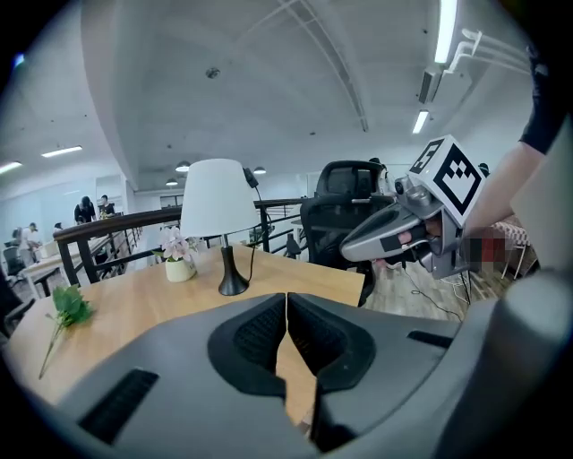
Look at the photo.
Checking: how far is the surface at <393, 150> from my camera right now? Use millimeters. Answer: Approximately 3617 mm
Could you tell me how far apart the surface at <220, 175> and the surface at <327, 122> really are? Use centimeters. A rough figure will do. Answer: Approximately 530 cm
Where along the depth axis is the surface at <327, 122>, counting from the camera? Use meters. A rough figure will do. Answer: Approximately 3.89 m
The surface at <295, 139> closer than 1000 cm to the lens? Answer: Yep
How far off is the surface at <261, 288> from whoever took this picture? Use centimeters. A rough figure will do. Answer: Approximately 42 cm
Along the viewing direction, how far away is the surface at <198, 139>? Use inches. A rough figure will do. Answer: Approximately 152 in
